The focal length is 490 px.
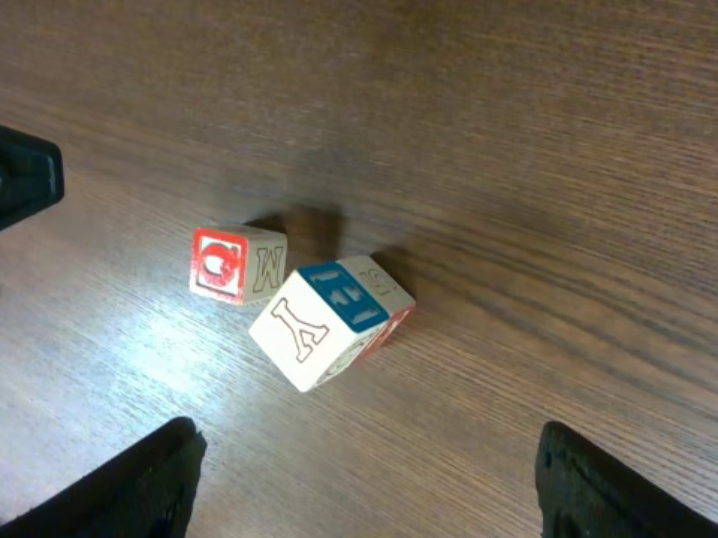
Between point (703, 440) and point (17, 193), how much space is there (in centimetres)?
22.1

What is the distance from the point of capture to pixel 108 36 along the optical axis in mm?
267

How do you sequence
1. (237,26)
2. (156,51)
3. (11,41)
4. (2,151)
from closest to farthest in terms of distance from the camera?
(2,151), (237,26), (156,51), (11,41)

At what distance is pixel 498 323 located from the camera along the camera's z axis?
19.1cm

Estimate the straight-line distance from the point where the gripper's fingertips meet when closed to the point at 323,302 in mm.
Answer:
66

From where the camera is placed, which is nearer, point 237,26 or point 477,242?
point 477,242

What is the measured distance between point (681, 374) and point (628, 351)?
0.058 feet

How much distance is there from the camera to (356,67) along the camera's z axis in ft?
0.674

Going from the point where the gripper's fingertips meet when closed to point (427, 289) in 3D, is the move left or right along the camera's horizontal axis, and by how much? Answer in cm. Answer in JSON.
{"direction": "right", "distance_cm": 2.7}

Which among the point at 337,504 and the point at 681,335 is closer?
the point at 681,335

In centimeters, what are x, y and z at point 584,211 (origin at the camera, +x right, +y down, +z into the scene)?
(8.1, -2.1, 17.4)

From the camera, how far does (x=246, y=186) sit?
23.7 cm

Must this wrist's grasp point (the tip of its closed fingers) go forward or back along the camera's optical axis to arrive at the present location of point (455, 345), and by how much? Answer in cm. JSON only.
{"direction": "forward", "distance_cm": 10.5}

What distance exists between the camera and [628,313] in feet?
0.560

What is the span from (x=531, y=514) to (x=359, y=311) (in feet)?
0.370

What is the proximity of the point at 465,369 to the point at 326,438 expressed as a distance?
7.9 centimetres

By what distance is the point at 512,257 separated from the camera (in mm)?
186

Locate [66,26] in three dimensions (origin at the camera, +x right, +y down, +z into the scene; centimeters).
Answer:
(-16.9, -14.1, 28.0)

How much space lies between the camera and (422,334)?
205 millimetres

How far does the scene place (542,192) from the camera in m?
0.179

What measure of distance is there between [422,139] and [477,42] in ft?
0.135

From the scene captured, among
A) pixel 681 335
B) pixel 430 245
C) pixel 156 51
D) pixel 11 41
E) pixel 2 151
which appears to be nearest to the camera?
pixel 2 151

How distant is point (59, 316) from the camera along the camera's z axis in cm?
31.0

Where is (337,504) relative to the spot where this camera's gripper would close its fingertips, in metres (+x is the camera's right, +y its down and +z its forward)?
(-0.011, 0.079, 0.138)

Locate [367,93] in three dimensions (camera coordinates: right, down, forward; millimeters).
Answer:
(4, -74, 205)

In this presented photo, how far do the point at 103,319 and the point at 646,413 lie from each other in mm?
284

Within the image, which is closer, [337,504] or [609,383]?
[609,383]
